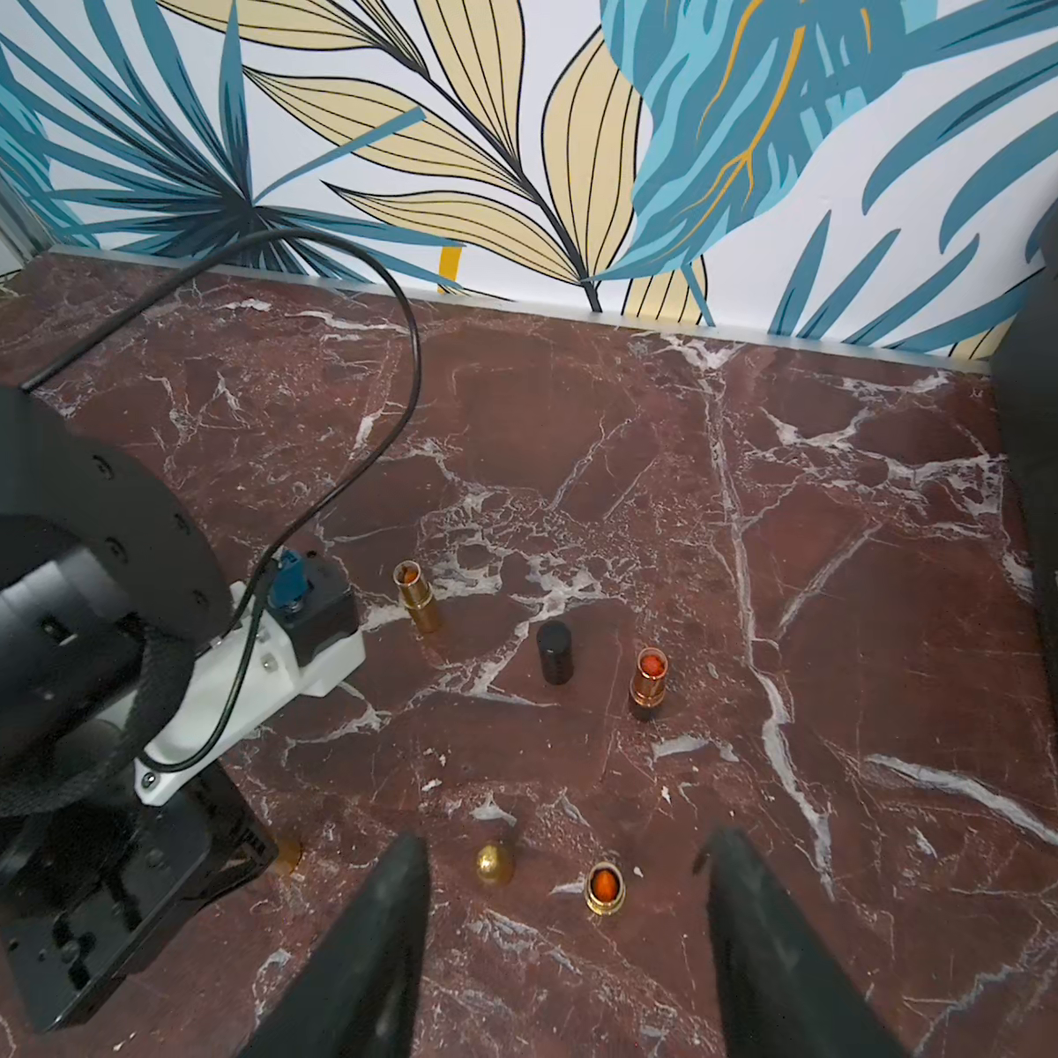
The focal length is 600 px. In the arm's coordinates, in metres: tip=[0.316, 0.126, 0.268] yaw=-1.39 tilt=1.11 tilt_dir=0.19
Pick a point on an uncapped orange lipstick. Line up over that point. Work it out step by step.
Uncapped orange lipstick: pixel (606, 889)
Where the gripper would land: (579, 961)
Offset right in the picture: about 0.012 m
Offset up in the picture: about 0.023 m
Picture right, in the arm's axes = (cos(yaw), sin(yaw)) = (cos(-1.39), sin(-1.39)) = (0.180, -0.984)
Picture up, in the arm's axes = (-sin(yaw), cos(yaw)) = (0.984, 0.180)
Move = offset right * picture right + offset up * picture up = 0.012 * (0.180, -0.984) + 0.023 * (0.984, 0.180) = (0.025, -0.008) m
Goal = tip + move = (0.316, 0.126) + (0.025, -0.008) = (0.341, 0.118) m
Length of the move = sqrt(0.025^2 + (-0.008)^2) = 0.026 m
Already lined up (within 0.02 m)? 0.026 >= 0.02, so no
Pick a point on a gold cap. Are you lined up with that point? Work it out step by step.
Gold cap: pixel (493, 860)
Where the gripper would land: (579, 961)
Offset right in the picture: about -0.041 m
Offset up in the picture: about 0.036 m
Picture right, in the arm's axes = (cos(yaw), sin(yaw)) = (cos(-1.39), sin(-1.39)) = (0.180, -0.984)
Picture up, in the arm's axes = (-sin(yaw), cos(yaw)) = (0.984, 0.180)
Move = offset right * picture right + offset up * picture up = -0.041 * (0.180, -0.984) + 0.036 * (0.984, 0.180) = (0.028, 0.047) m
Goal = tip + move = (0.316, 0.126) + (0.028, 0.047) = (0.344, 0.173) m
Length of the move = sqrt(0.028^2 + 0.047^2) = 0.055 m
Lined up (within 0.02 m)? 0.055 >= 0.02, so no
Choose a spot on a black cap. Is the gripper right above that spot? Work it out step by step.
Black cap: pixel (557, 653)
Where the gripper would land: (579, 961)
Offset right in the picture: about -0.011 m
Offset up in the picture: about 0.133 m
Picture right, in the arm's axes = (cos(yaw), sin(yaw)) = (cos(-1.39), sin(-1.39)) = (0.180, -0.984)
Picture up, in the arm's axes = (-sin(yaw), cos(yaw)) = (0.984, 0.180)
Move = offset right * picture right + offset up * picture up = -0.011 * (0.180, -0.984) + 0.133 * (0.984, 0.180) = (0.129, 0.035) m
Goal = tip + move = (0.316, 0.126) + (0.129, 0.035) = (0.445, 0.161) m
Length of the move = sqrt(0.129^2 + 0.035^2) = 0.134 m
Lined up (within 0.02 m)? 0.134 >= 0.02, so no
